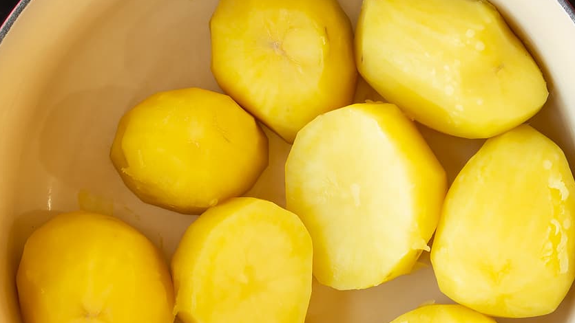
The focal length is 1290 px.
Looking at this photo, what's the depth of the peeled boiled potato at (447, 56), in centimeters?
48.3cm

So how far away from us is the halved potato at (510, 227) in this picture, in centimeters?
48.2cm

